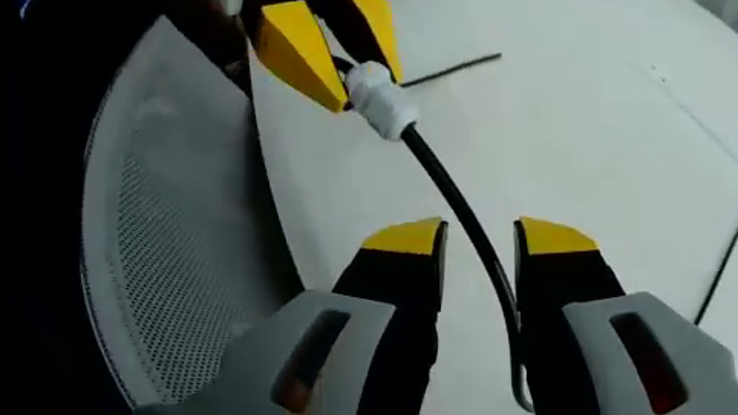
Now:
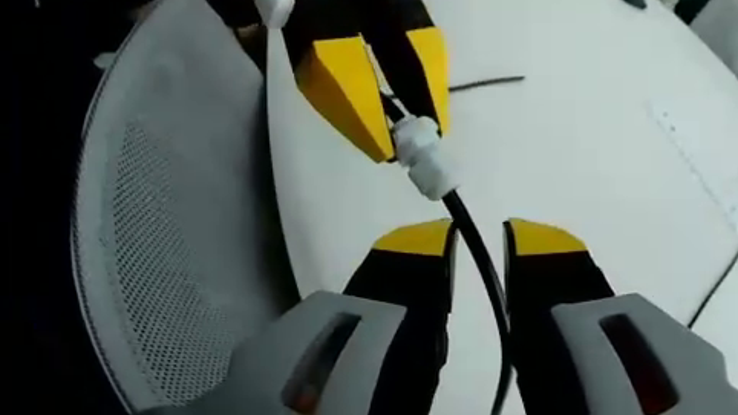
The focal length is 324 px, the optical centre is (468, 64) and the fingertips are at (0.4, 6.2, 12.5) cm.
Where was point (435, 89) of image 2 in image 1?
[381, 38]
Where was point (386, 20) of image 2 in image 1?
out of view
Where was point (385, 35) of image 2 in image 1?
[329, 0]
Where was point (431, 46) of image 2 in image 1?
[373, 3]
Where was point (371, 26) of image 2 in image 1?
out of view
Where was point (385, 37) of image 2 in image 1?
[329, 2]
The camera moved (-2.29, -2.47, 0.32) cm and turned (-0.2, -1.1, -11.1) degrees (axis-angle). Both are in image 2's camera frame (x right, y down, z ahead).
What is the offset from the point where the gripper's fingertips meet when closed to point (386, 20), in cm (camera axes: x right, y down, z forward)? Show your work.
Match in image 1: out of view, so can't triangulate
Depth by eye ~ 13.9 cm
Right of the camera = (x - centre x) * depth / focal length = (386 - 468) * 13.9 / 324 = -3.5 cm
Down from the camera = (y - centre y) * depth / focal length = (20 - 64) * 13.9 / 324 = -1.9 cm
From the fingertips = (right, down, depth) - fingertips = (-3.5, -1.9, 13.9) - (0.4, 6.2, 12.5) = (-3.9, -8.1, 1.4) cm
Between the fingers? no
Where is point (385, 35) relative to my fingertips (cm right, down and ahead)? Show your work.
Match in image 1: (329, 0)
Lens distortion: too large to triangulate
Depth by eye ~ 14.0 cm
Right of the camera = (x - centre x) * depth / focal length = (385 - 468) * 14.0 / 324 = -3.6 cm
Down from the camera = (y - centre y) * depth / focal length = (35 - 64) * 14.0 / 324 = -1.3 cm
From the fingertips = (right, down, depth) - fingertips = (-3.6, -1.3, 14.0) - (0.4, 6.2, 12.5) = (-4.0, -7.5, 1.5) cm
Between the fingers? no
